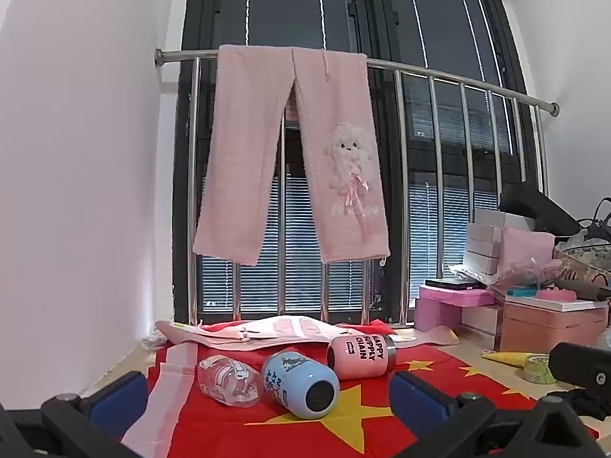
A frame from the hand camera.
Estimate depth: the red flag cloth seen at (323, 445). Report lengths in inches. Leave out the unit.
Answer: 17.0
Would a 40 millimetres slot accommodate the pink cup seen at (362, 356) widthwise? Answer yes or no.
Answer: No
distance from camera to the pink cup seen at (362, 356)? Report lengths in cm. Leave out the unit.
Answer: 65.9
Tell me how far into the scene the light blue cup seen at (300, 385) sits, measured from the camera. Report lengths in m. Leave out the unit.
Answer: 0.499
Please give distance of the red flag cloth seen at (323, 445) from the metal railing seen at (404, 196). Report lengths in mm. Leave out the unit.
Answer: 925
